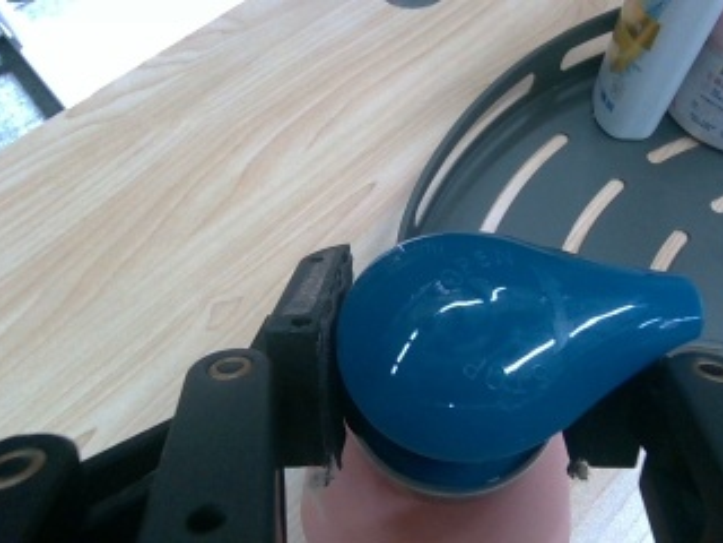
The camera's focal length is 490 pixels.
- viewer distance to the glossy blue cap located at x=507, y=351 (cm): 7.2
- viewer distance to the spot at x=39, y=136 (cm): 31.7
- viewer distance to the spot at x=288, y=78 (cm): 31.5
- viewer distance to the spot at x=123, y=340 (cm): 24.2
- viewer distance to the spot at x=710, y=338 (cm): 20.2
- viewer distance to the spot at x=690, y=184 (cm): 23.8
